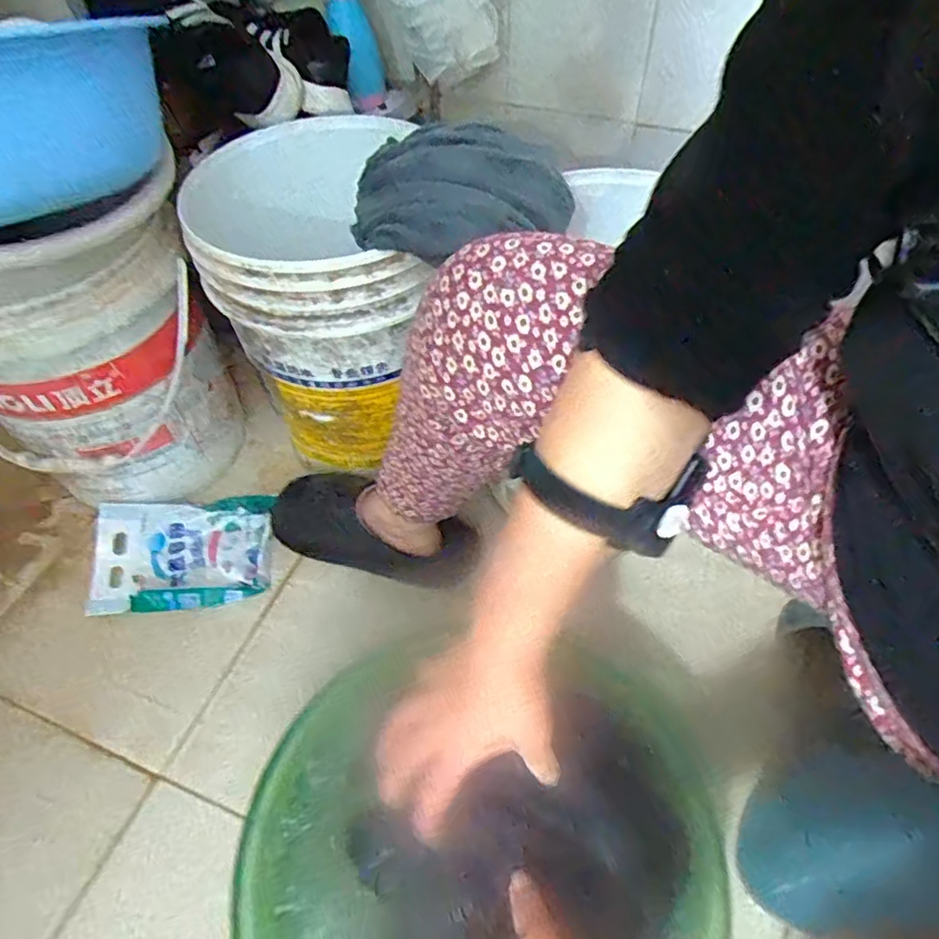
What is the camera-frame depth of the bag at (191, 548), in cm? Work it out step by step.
Opposite edges: (92, 563), (270, 553)
True size across the line of sight ≈ 23.1 cm
Size in pixels = √((270 − 92)² + (563 − 553)²) = 178 px
Focal length ≈ 630 px
Depth = focal length × true size / size in pixels = 630 × 23.1 / 178 = 81.8 cm
